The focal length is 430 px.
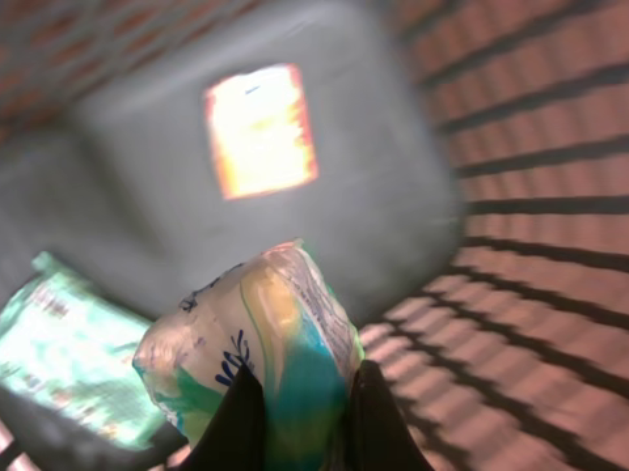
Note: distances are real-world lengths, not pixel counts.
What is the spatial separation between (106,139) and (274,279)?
24.0 centimetres

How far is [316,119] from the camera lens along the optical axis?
31.5cm

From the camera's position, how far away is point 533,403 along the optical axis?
198 mm

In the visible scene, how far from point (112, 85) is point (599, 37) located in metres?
0.26

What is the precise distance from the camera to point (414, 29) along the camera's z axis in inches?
11.48

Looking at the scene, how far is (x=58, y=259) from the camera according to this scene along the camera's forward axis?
0.27 meters

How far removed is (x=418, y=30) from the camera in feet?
0.95

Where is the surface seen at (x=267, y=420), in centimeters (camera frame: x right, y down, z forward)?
(-0.8, 3.3, 7.5)

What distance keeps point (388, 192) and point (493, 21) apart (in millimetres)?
133

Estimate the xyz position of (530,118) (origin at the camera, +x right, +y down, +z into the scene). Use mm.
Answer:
(125, -68, 256)

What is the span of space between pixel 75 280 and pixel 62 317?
0.03 metres

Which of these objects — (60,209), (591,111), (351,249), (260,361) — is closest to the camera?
(260,361)

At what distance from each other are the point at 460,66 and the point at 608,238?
0.437 ft

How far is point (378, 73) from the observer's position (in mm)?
325

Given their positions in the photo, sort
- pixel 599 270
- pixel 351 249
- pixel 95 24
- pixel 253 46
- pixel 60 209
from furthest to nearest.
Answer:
pixel 351 249 → pixel 253 46 → pixel 60 209 → pixel 599 270 → pixel 95 24

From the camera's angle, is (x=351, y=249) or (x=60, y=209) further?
(x=351, y=249)

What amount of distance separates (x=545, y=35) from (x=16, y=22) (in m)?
0.25

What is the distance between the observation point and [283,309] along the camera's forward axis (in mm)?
81

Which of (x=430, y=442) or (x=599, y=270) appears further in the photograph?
(x=599, y=270)

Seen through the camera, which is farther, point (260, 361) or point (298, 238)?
point (298, 238)

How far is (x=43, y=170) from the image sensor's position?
26.3 cm

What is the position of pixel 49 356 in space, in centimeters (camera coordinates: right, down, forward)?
(-16.9, 7.7, 25.8)

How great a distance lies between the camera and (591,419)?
0.590ft
